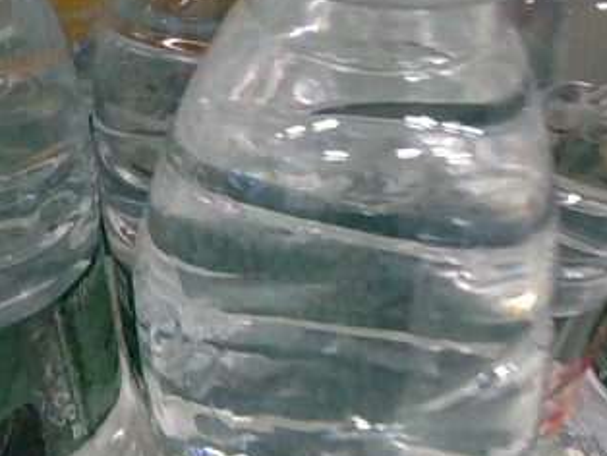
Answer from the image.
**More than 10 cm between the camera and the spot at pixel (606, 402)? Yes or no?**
Yes

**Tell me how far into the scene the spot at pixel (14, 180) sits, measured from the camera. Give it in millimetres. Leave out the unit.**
147

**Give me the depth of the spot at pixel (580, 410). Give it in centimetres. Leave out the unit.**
23.3

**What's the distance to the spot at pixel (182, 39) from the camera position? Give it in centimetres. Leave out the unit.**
14.0

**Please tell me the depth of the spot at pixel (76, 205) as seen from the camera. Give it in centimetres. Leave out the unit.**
16.0

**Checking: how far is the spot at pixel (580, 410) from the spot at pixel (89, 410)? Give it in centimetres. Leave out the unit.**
14.4

